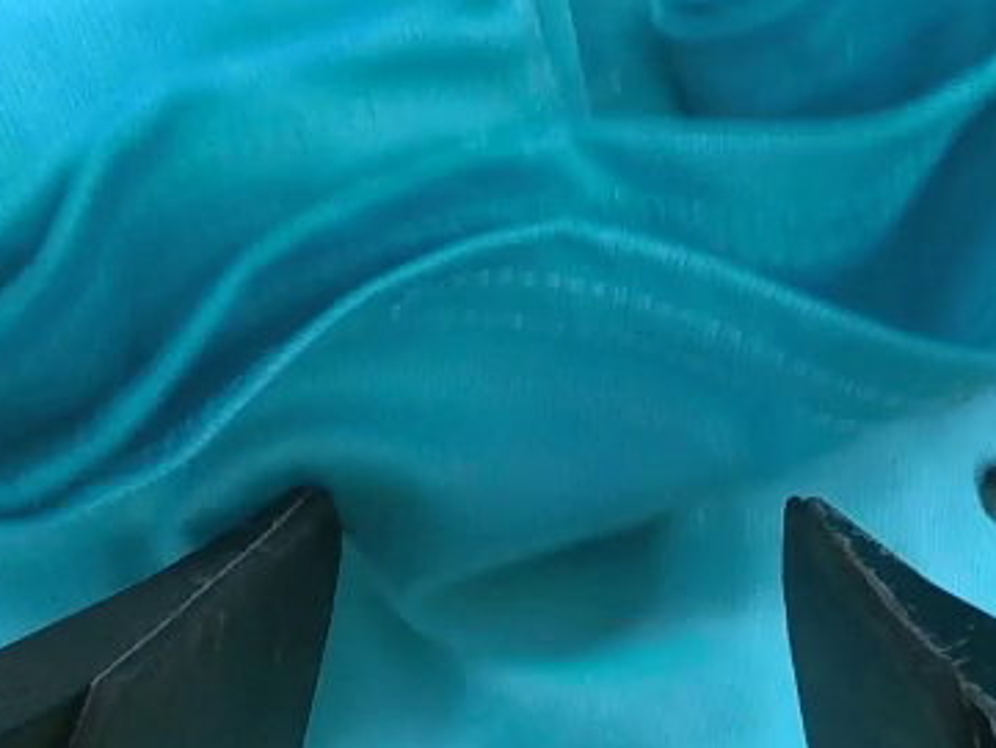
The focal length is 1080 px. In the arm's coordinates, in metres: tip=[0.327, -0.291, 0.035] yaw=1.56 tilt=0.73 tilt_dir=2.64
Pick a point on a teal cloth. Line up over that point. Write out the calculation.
Teal cloth: at (572, 117)
Going straight down, the gripper lands at: (557, 517)
Error right in the picture ≈ 0.004 m
Error up in the picture ≈ 0.054 m
Picture right, in the arm's axes = (cos(yaw), sin(yaw)) = (cos(1.56), sin(1.56)) = (0.011, 1.000)
Picture up, in the arm's axes = (-sin(yaw), cos(yaw)) = (-1.000, 0.011)
Move = error right × picture right + error up × picture up = 0.004 × (0.011, 1.000) + 0.054 × (-1.000, 0.011) = (-0.054, 0.005) m
Goal = tip + move = (0.327, -0.291) + (-0.054, 0.005) = (0.273, -0.286) m
Distance to move = √((-0.054)² + 0.005²) = 0.054 m
Lined up to begin with (within 0.02 m)? 0.054 ≥ 0.02, so no
